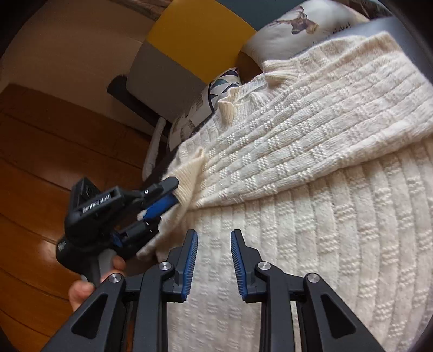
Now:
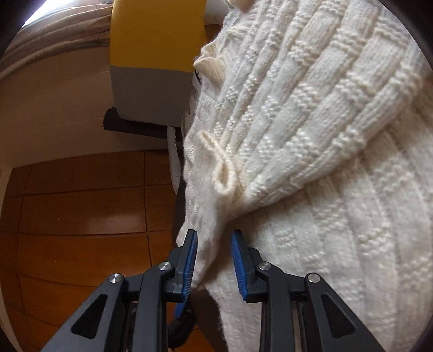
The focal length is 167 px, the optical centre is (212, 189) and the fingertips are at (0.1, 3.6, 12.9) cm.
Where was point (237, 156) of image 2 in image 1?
[217, 174]
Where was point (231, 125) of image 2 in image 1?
[222, 155]
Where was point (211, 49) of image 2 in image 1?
[234, 92]
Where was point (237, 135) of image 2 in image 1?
[223, 163]
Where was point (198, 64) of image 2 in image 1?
[220, 104]
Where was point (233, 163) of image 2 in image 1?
[213, 174]
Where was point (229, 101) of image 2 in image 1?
[227, 141]
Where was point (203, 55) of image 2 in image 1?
[227, 97]
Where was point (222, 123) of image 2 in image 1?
[216, 150]
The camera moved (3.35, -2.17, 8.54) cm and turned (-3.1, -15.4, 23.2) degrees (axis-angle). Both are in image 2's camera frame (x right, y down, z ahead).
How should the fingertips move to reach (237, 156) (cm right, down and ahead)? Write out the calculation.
In image 1: (217, 174)
Lens distortion: small
Without the rotation = (217, 174) rotated by (3.1, 15.4, -23.2) degrees = (254, 154)
Disparity in x = 254 - 237 = 17 px
Pixels from centre = 254 - 212 = 42 px
Depth = (focal length * move right - pixels from centre * move ahead) / disparity = (167 * 3.35 - 42 * 8.54) / 17 = (559.45 - 358.68) / 17 = 200.77 / 17 = 11.8 cm
Right of the camera = (x - centre x) * depth / focal length = (237 - 212) * 11.8 / 167 = 1.8 cm
Down from the camera = (y - centre y) * depth / focal length = (156 - 189) * 11.8 / 167 = -2.3 cm
From the fingertips = (right, down, depth) - fingertips = (1.8, -2.3, 11.8) - (0.1, 3.6, 12.9) = (1.7, -5.9, -1.1) cm
Between the fingers? no
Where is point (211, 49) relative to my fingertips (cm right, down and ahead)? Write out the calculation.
In image 1: (234, 92)
Lens distortion: too large to triangulate
Depth by eye ≈ 15.3 cm
Right of the camera ≈ -0.1 cm
Down from the camera ≈ -17.3 cm
From the fingertips = (right, down, depth) - fingertips = (-0.1, -17.3, 15.3) - (0.1, 3.6, 12.9) = (-0.2, -20.9, 2.4) cm
Between the fingers? no
